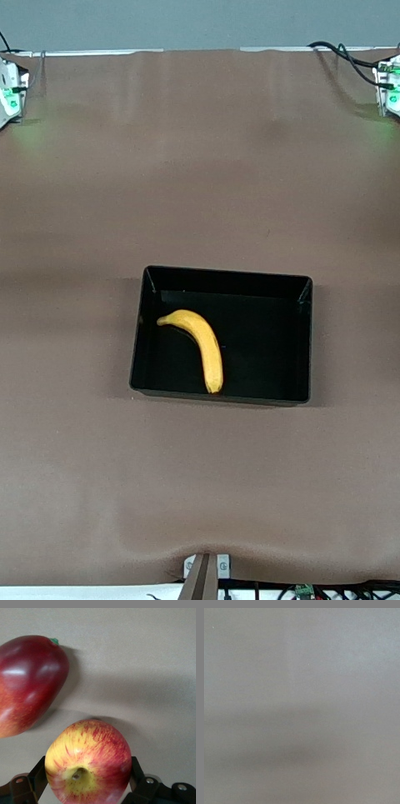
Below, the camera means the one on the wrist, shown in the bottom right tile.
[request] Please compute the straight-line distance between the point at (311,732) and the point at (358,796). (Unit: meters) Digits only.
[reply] 0.20
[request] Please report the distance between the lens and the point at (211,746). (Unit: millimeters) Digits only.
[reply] 663
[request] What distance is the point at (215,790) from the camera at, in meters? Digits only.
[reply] 0.68
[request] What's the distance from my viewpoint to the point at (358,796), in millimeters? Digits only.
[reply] 626
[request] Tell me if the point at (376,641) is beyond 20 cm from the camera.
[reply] Yes.
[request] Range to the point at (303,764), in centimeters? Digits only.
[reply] 64
